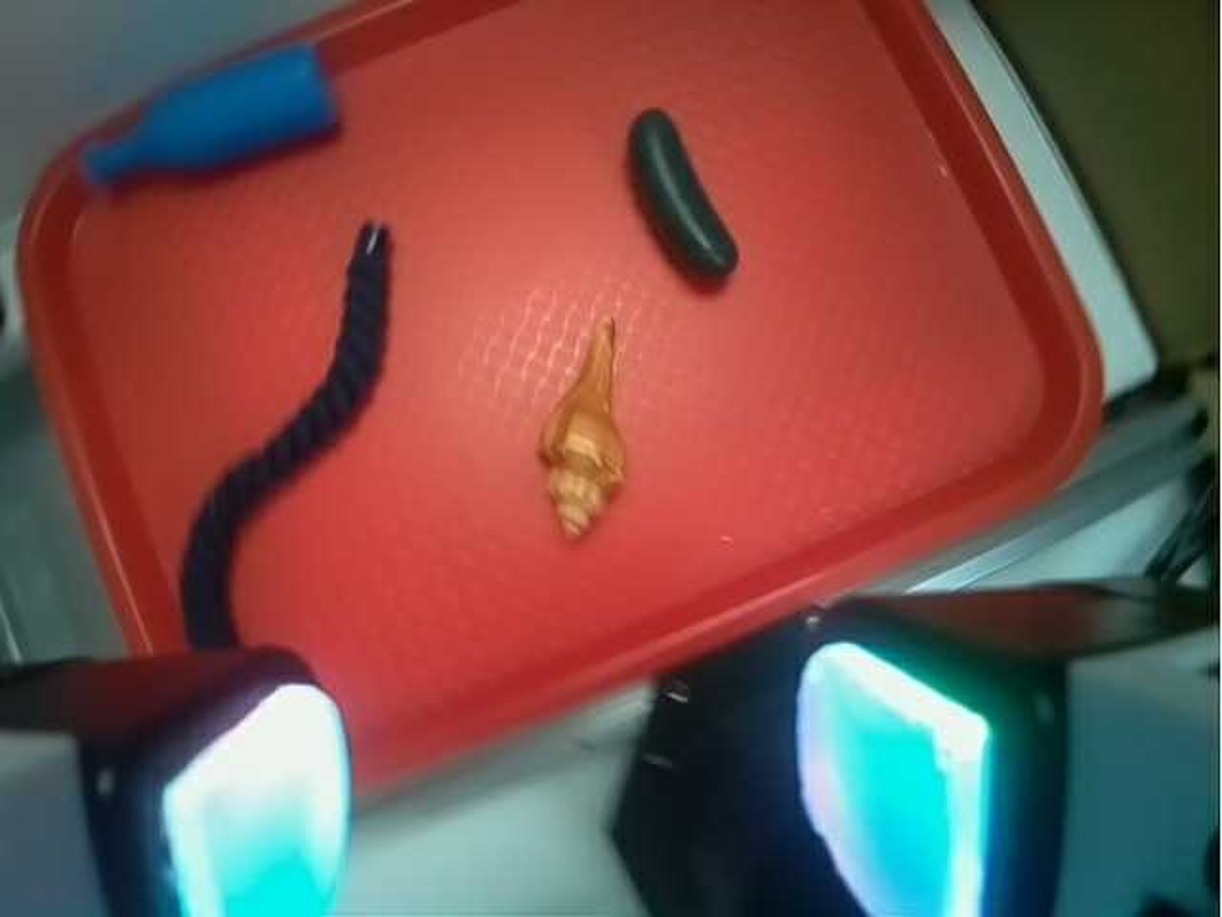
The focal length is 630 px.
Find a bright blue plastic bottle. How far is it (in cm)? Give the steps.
Pixel: (270, 100)
Endpoints: (191, 84), (219, 165)
Span in pixels = √((219 − 191)² + (165 − 84)²) = 86 px
Actual span ≈ 3.4 cm
Depth = focal length × actual span / span in pixels = 630 × 3.4 / 86 = 24.9 cm
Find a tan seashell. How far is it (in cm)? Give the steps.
Pixel: (579, 444)
Endpoints: (543, 433), (615, 426)
Span in pixels = √((615 − 543)² + (433 − 426)²) = 72 px
Actual span ≈ 2.7 cm
Depth = focal length × actual span / span in pixels = 630 × 2.7 / 72 = 23.6 cm
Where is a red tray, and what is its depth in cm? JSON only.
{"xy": [884, 386], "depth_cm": 25.2}
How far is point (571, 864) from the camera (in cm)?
24.6
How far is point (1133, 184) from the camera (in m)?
0.237
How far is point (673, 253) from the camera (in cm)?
25.6
